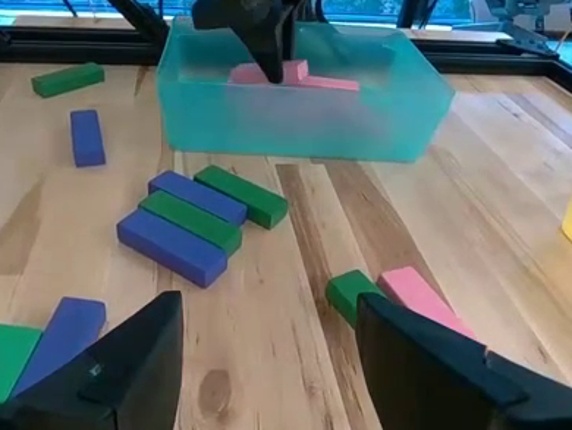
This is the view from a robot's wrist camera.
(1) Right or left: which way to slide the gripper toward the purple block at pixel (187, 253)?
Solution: left
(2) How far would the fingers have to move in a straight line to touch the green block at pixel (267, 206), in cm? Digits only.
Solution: 24.2
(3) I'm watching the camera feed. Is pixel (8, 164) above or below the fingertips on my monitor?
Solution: above
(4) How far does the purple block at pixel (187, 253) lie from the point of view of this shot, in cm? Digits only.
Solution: 30.4
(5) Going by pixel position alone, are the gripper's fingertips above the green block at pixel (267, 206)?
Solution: no
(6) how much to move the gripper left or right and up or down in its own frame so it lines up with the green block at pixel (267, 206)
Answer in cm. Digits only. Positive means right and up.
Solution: [1.2, -5.1]
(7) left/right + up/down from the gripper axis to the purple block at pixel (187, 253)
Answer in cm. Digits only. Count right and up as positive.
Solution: [-4.2, -6.5]
